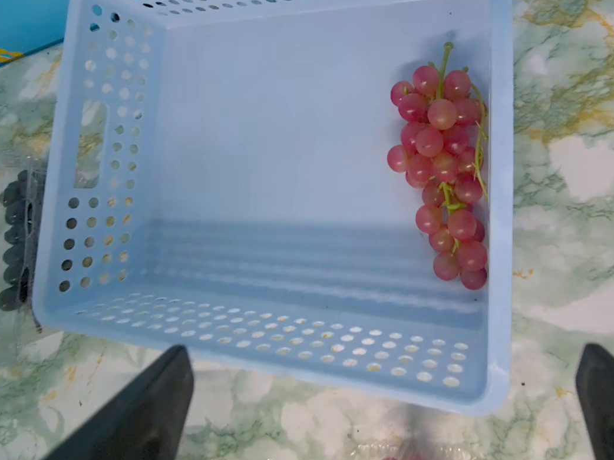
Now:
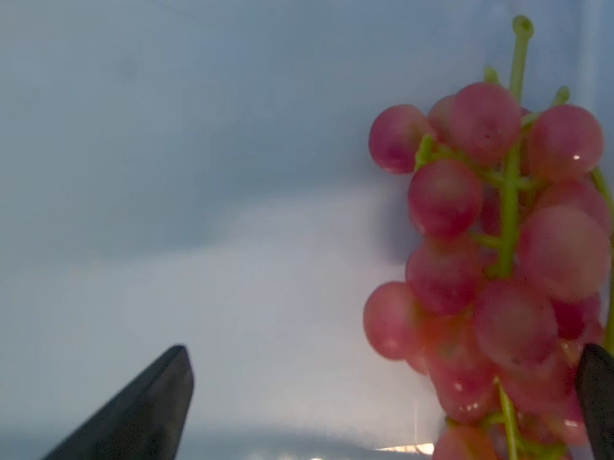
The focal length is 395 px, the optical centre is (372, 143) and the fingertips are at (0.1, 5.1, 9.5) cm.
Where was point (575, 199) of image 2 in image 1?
[460, 102]
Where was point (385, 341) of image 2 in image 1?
[395, 164]
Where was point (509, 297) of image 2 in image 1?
[435, 138]
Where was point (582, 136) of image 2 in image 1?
[461, 80]
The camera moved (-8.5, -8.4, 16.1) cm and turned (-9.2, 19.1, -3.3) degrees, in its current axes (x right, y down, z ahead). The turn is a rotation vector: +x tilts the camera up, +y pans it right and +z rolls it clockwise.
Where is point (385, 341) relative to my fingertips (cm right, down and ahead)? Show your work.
In image 1: (395, 164)
Lens distortion: small
With the camera's turn undone = (395, 164) rotated by (9.2, -19.1, 3.3) degrees = (261, 97)
Shift in y = 97 − 341 = -244 px
Pixels from centre = 97 − 143 = -46 px
Depth = (focal length × move down − pixels from centre × move ahead) ÷ shift = (395 × (-8.4) − (-46) × 16.1) ÷ (-244) = (-3318 − (-740.6)) ÷ (-244) = -2577.4 ÷ (-244) = 10.6 cm
Right of the camera ≈ 0.3 cm
Down from the camera ≈ 5.0 cm
From the fingertips = (right, down, depth) − fingertips = (0.3, 5.0, 10.6) − (0.1, 5.1, 9.5) = (0.2, -0.1, 1.1) cm
Between the fingers? maybe
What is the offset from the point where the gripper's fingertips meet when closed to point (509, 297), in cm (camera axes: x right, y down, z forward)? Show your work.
In image 1: (435, 138)
Lens distortion: small
With the camera's turn undone = (435, 138) rotated by (9.2, -19.1, 3.3) degrees = (304, 73)
Shift in y = 73 − 297 = -224 px
Pixels from centre = 73 − 143 = -70 px
Depth = (focal length × move down − pixels from centre × move ahead) ÷ shift = (395 × (-8.4) − (-70) × 16.1) ÷ (-224) = (-3318 − (-1127)) ÷ (-224) = -2191 ÷ (-224) = 9.8 cm
Right of the camera ≈ 3.4 cm
Down from the camera ≈ 3.6 cm
From the fingertips = (right, down, depth) − fingertips = (3.4, 3.6, 9.8) − (0.1, 5.1, 9.5) = (3.3, -1.5, 0.3) cm
Between the fingers? maybe
